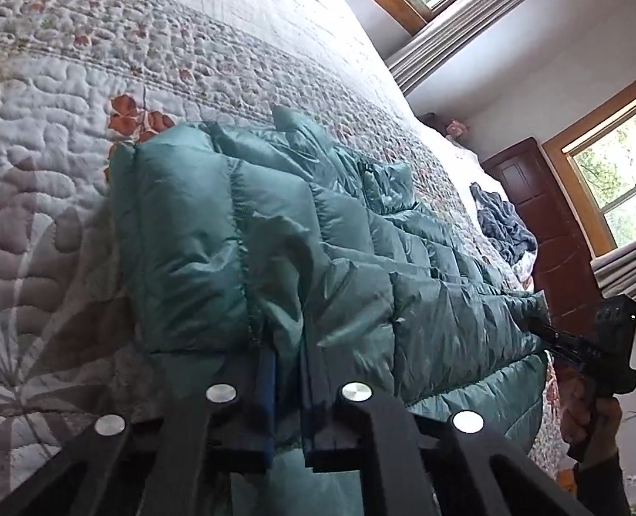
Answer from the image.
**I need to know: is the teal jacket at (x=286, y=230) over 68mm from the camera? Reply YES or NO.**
YES

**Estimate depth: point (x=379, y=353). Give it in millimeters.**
185mm

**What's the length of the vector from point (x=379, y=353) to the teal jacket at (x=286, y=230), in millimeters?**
81mm

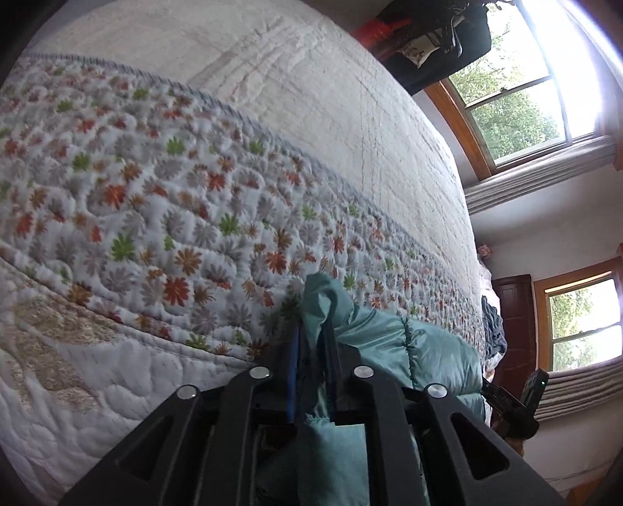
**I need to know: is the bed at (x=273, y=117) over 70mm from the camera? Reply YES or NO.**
YES

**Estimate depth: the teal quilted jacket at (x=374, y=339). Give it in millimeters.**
153mm

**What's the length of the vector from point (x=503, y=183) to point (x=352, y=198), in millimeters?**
2057mm

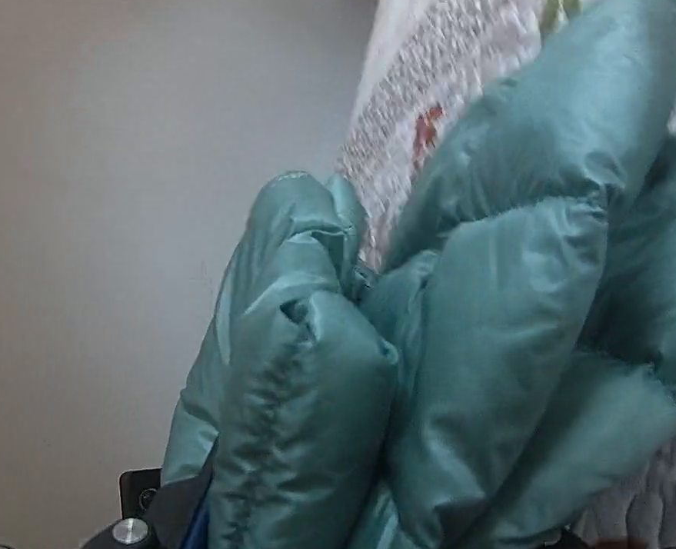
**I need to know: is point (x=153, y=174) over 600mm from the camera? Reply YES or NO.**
YES

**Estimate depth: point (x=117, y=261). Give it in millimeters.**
1118mm

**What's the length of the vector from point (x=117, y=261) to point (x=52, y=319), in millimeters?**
227mm

